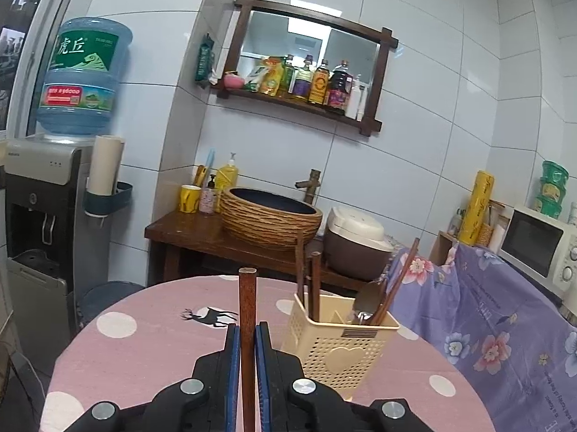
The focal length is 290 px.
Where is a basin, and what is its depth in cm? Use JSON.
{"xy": [261, 217], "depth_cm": 89.9}
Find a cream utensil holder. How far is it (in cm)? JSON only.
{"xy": [336, 352], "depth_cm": 33.4}
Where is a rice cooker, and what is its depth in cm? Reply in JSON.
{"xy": [357, 249], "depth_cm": 83.9}
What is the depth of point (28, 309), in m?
0.816
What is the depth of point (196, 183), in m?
1.239
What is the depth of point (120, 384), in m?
0.336
